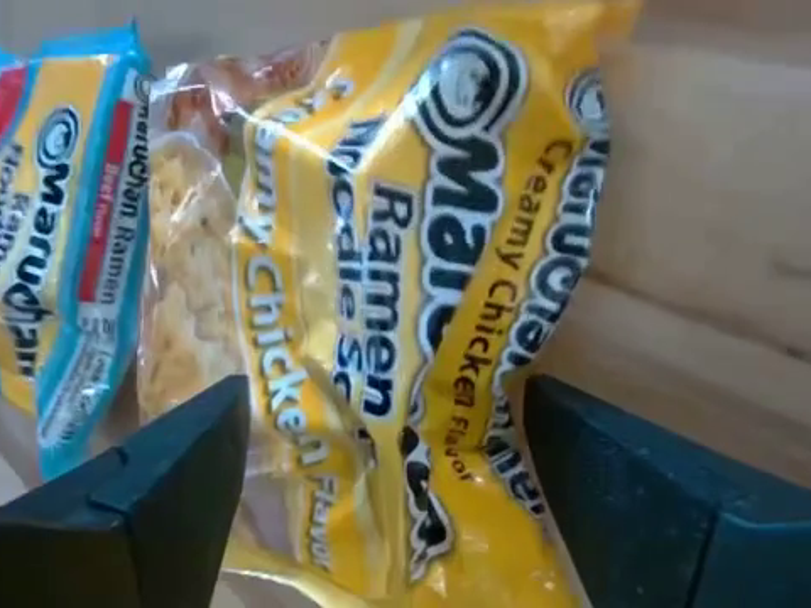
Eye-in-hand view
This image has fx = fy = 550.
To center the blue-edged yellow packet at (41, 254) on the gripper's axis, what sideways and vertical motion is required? That's 104 millimetres left and 10 millimetres up.
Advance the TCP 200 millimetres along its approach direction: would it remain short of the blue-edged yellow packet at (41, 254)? nope
